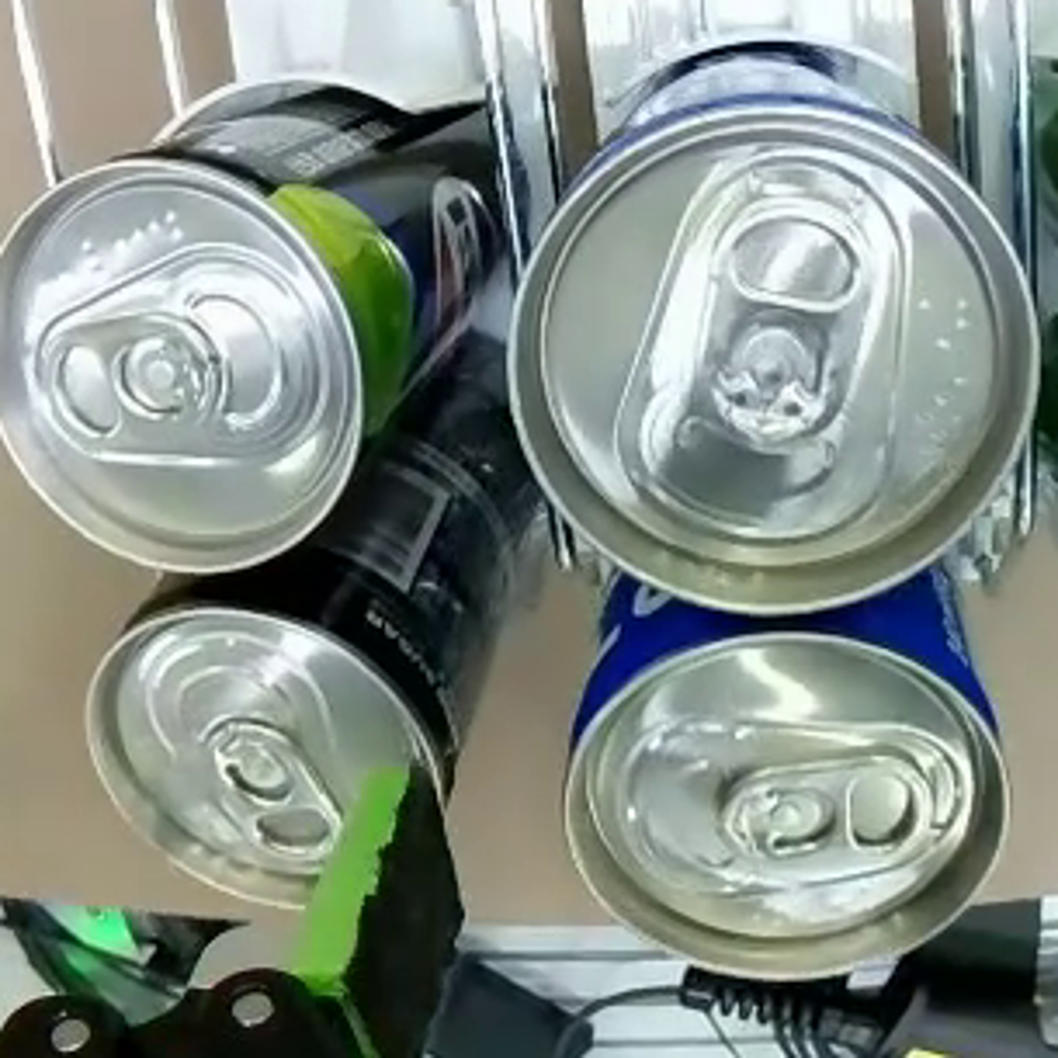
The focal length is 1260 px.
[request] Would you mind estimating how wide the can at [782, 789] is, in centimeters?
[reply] about 5.0 centimeters
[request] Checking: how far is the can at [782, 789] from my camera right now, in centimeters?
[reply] about 13.7 centimeters
